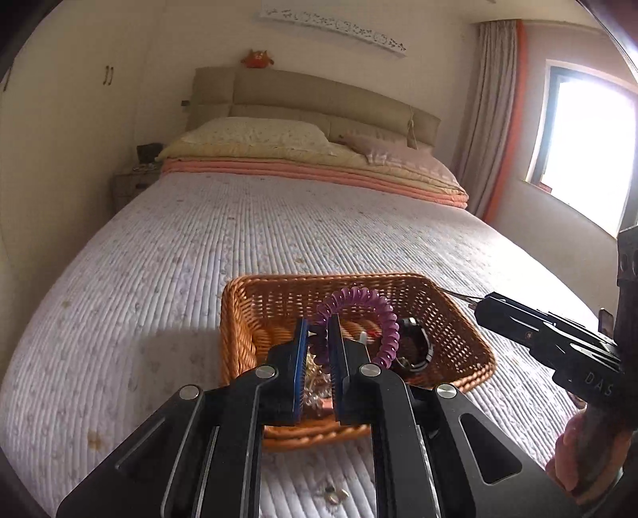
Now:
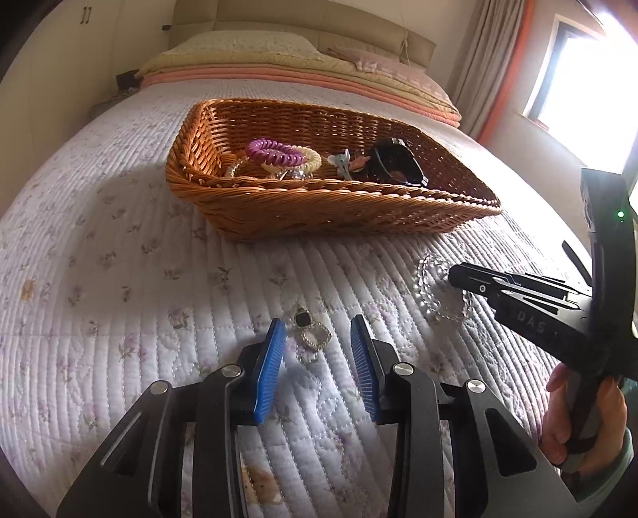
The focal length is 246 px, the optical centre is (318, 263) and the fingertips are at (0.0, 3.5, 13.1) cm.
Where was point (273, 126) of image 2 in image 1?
[298, 299]
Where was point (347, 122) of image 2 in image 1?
[365, 287]
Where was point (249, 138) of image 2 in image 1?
[276, 312]
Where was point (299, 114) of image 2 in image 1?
[321, 288]
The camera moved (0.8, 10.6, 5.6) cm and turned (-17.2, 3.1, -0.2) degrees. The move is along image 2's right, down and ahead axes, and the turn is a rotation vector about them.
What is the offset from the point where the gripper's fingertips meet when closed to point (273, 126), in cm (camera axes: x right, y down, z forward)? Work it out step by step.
Match in image 1: (298, 299)
Lens distortion: too large to triangulate
Estimated depth ≈ 23.2 cm
Right of the camera ≈ -4.9 cm
Down from the camera ≈ -14.8 cm
From the fingertips = (right, down, depth) - fingertips = (-4.9, -14.8, 23.2) - (0.0, 3.5, 13.1) = (-4.9, -18.3, 10.1) cm
Would the fingertips close on that exact spot? no
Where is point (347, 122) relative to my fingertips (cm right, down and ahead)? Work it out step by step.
Match in image 1: (365, 287)
Lens distortion: too large to triangulate
Estimated depth ≈ 25.8 cm
Right of the camera ≈ 3.5 cm
Down from the camera ≈ -16.9 cm
From the fingertips = (right, down, depth) - fingertips = (3.5, -16.9, 25.8) - (0.0, 3.5, 13.1) = (3.5, -20.4, 12.7) cm
Would the fingertips close on that exact spot? no
